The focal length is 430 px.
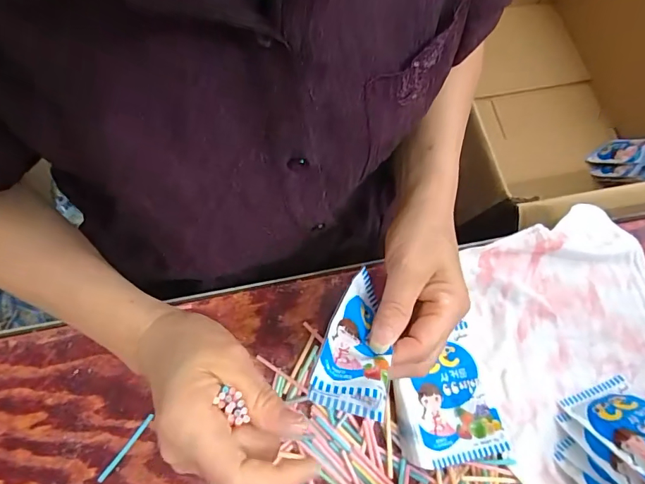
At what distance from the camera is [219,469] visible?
0.19 metres

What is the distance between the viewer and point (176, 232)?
30.9 cm

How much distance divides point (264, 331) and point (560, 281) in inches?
11.08

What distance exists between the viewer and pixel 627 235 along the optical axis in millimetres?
424

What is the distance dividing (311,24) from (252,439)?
0.705 ft

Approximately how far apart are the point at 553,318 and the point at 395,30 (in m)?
0.30

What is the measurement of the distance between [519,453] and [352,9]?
1.161 feet

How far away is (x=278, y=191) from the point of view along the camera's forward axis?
29.4 centimetres

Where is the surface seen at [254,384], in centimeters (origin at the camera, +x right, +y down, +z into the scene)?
(-3.7, 7.7, 22.8)

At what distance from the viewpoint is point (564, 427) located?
1.235 ft

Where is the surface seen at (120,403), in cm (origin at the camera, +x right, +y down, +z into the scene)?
(-17.3, 13.7, 35.5)

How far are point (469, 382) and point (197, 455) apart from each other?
0.25 meters

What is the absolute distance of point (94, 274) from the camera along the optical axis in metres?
0.30

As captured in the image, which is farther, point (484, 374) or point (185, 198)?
point (484, 374)

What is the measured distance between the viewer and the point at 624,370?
39.9 centimetres

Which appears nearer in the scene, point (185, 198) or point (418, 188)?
point (185, 198)

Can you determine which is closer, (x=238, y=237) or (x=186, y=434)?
(x=186, y=434)

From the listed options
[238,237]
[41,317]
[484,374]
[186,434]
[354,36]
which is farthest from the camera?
[41,317]

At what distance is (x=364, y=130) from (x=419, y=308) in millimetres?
124

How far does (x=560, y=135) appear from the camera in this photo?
840mm

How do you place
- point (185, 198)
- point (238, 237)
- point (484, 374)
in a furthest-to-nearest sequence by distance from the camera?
1. point (484, 374)
2. point (238, 237)
3. point (185, 198)

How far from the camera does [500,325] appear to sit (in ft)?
1.30

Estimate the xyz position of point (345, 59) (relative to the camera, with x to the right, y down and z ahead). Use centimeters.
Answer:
(1.2, -10.1, 23.7)
